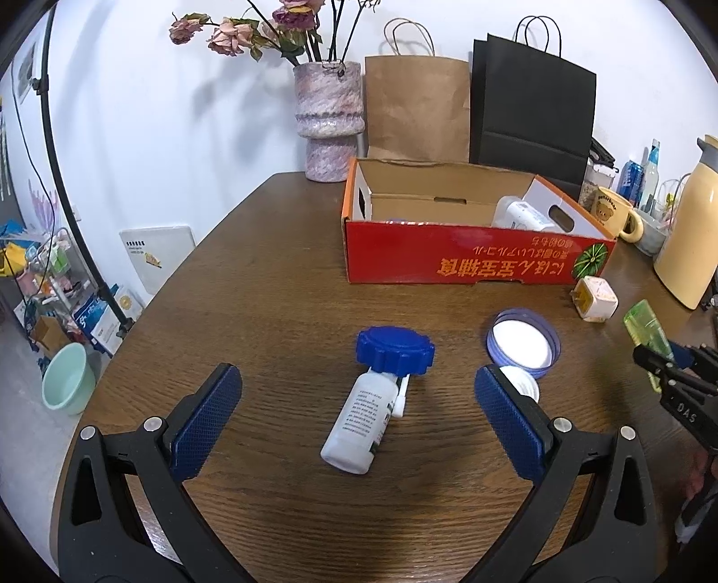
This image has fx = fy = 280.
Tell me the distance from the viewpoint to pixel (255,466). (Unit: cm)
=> 13.7cm
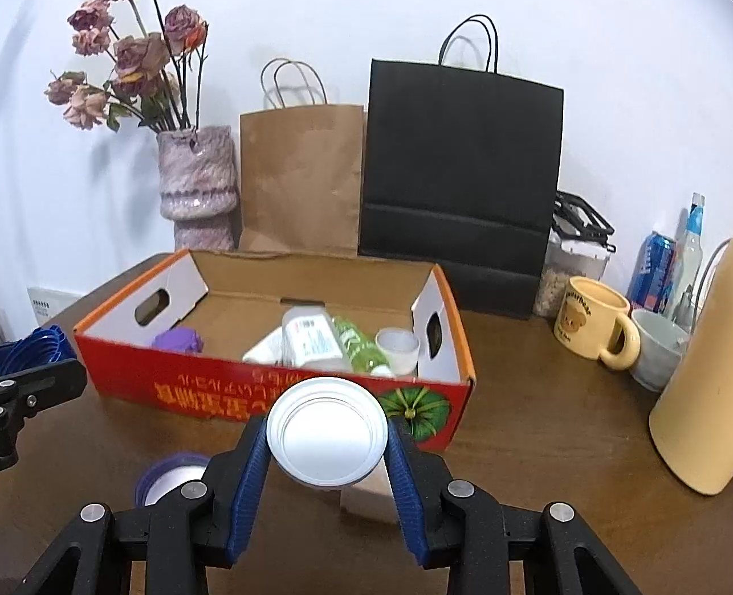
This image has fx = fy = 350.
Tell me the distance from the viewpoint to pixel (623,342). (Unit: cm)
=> 35.7cm
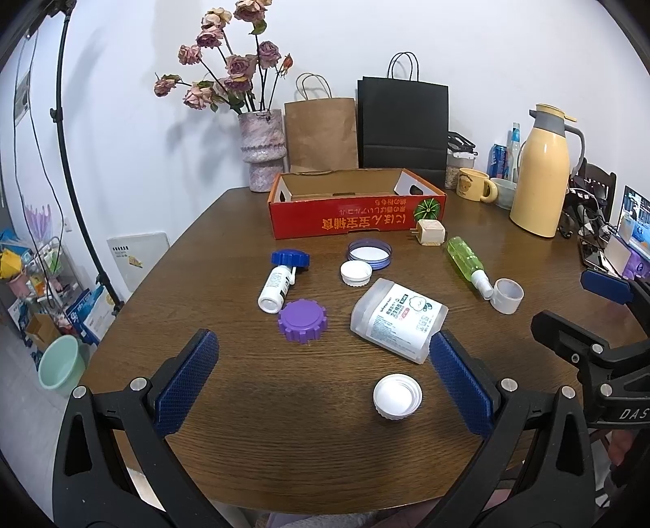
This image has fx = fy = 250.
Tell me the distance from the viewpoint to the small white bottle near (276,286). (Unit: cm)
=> 28.8cm
